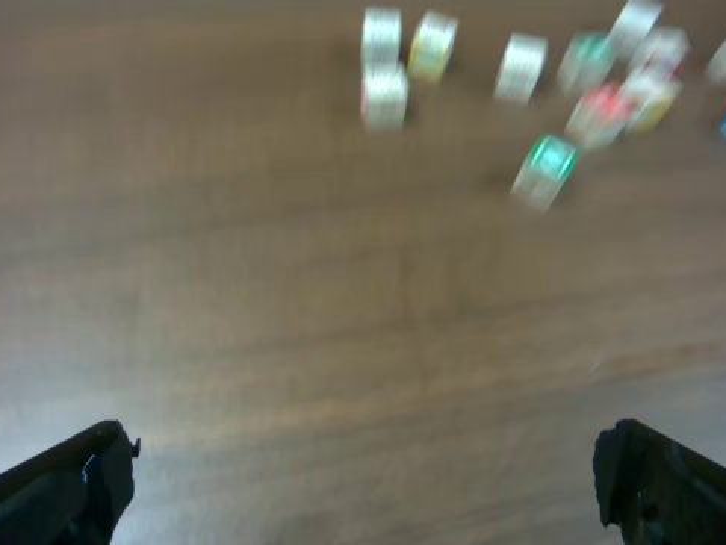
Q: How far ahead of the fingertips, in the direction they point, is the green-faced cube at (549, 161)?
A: 10.9 inches
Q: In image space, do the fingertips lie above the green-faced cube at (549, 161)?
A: no
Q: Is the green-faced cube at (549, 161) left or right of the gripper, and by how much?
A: right by 5.0 inches
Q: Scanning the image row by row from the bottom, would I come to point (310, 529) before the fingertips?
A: yes
